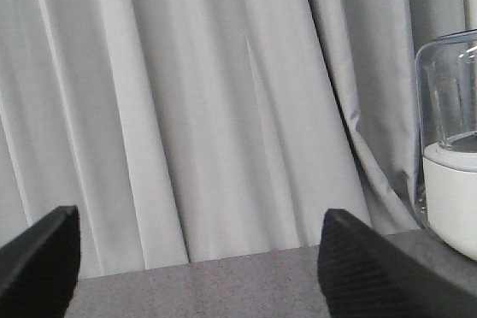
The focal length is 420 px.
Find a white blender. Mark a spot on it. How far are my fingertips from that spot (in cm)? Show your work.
Where the fingertips would meet: at (202, 237), depth ~ 12.0 cm
White blender: at (447, 60), depth ~ 73.3 cm
Forward = object depth - fingertip depth = 73.3 - 12.0 = 61.3 cm
Right of the fingertips ~ 41.9 cm
Down from the fingertips ~ -15.2 cm
Total distance = sqrt(forward**2 + right**2 + down**2) = sqrt(61.3**2 + 41.9**2 + (-15.2)**2) = 75.8 cm
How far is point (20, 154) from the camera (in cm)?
88.0
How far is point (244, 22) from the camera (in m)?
0.819
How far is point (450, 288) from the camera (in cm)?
8.1
